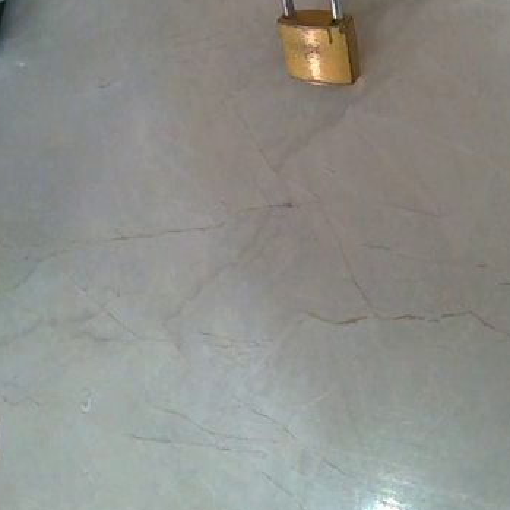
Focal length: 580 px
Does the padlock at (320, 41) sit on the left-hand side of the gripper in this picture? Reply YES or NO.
NO
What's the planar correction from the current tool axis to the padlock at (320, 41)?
right: 1.8 centimeters and up: 2.9 centimeters
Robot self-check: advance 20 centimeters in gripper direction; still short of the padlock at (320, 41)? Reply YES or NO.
NO
